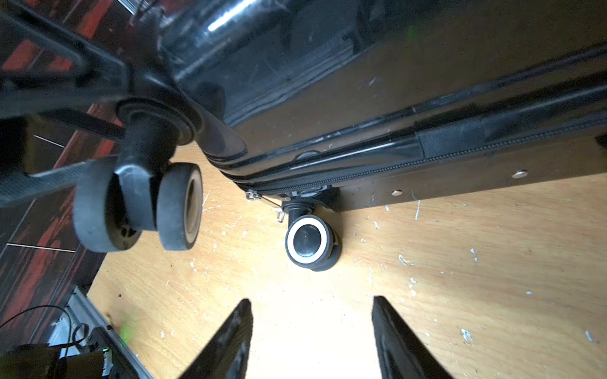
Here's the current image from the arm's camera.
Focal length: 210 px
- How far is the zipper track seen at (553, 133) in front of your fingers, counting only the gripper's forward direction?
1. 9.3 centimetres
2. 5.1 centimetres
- 2
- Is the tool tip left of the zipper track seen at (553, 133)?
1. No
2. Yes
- 2
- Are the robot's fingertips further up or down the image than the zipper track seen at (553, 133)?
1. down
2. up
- 1
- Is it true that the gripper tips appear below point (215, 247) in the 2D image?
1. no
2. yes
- 2
